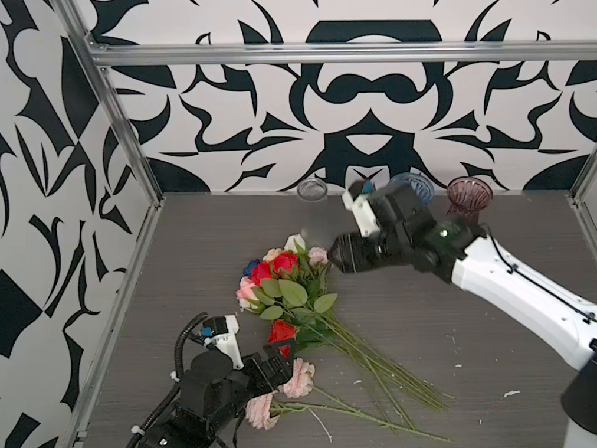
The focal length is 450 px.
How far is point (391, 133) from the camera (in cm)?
114.0
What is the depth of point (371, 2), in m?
0.900
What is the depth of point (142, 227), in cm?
124.0
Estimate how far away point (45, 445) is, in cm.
83.0
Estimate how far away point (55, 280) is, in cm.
87.5
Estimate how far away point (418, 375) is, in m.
0.910
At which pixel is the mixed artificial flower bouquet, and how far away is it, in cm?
(333, 368), 91.8 cm
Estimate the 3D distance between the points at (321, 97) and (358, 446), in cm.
76.4
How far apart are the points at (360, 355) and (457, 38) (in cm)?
69.8
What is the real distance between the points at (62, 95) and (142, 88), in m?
0.175
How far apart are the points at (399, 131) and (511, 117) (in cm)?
27.9
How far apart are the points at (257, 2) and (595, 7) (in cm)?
68.6
